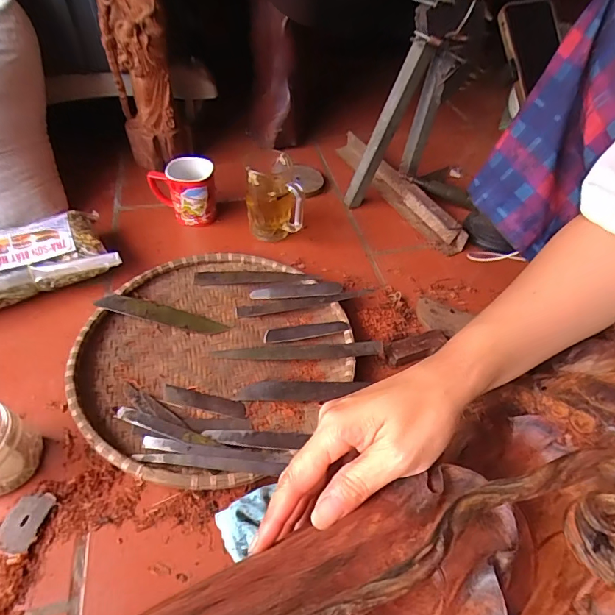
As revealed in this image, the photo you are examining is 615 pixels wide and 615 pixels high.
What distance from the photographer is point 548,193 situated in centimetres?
41.4

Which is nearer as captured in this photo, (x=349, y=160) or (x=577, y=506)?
(x=577, y=506)

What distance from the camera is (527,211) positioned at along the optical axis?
16.67 inches

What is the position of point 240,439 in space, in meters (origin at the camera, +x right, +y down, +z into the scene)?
(-0.074, 0.144, 0.456)

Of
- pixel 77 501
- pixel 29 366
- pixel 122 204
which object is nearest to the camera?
pixel 77 501

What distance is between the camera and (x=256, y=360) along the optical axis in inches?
21.02

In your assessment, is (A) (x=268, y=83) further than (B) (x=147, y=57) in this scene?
Yes

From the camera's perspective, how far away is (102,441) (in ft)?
1.411

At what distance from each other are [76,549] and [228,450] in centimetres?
16.2

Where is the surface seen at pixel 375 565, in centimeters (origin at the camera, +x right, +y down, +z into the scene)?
(3.3, 12.6, 20.4)

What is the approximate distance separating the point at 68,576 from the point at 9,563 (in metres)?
0.054

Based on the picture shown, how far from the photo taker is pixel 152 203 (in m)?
0.752

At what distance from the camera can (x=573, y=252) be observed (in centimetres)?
30.9

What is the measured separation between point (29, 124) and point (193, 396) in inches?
20.85

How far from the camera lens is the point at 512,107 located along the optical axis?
96.9cm

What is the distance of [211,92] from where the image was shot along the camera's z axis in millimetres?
855

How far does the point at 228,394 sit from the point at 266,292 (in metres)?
0.169

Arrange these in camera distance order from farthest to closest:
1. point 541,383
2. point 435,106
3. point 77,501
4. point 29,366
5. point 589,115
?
point 435,106, point 29,366, point 77,501, point 589,115, point 541,383

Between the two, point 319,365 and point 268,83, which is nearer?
point 319,365

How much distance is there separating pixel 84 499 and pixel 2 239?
37.9 cm

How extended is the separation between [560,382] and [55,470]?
481 millimetres

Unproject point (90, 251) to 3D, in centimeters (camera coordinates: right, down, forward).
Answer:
(-30.8, -8.0, 59.0)

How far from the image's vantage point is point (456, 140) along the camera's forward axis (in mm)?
953
